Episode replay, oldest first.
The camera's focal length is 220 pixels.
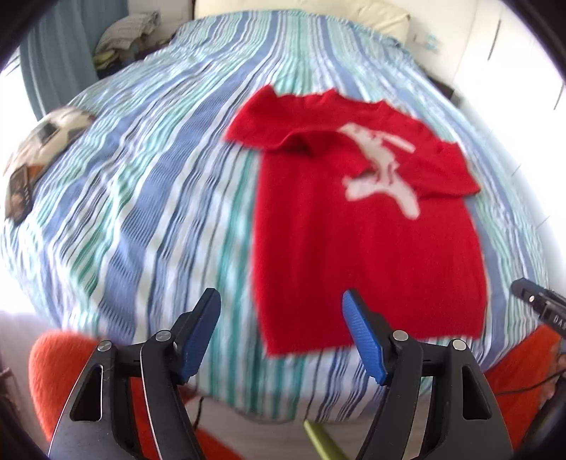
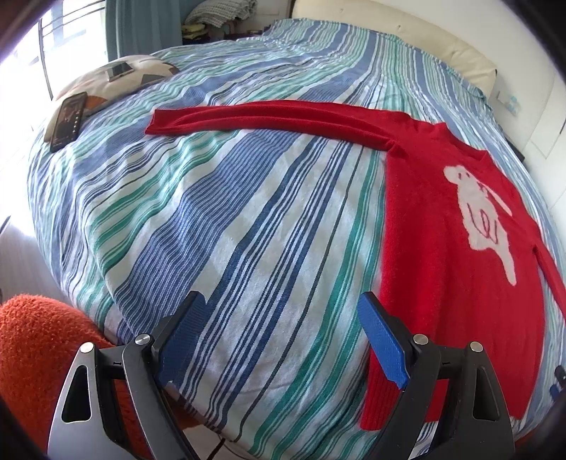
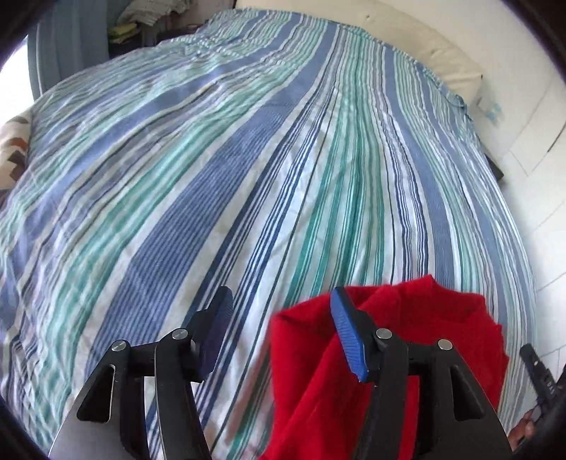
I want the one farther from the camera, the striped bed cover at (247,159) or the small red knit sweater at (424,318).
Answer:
striped bed cover
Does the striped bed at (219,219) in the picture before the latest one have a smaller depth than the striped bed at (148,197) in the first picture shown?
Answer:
Yes.
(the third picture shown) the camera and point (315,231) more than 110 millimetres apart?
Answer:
Yes.
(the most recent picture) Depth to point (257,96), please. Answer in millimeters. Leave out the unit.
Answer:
361
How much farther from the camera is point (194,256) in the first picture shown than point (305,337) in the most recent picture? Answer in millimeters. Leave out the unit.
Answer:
71
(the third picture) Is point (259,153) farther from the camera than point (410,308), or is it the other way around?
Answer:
point (259,153)
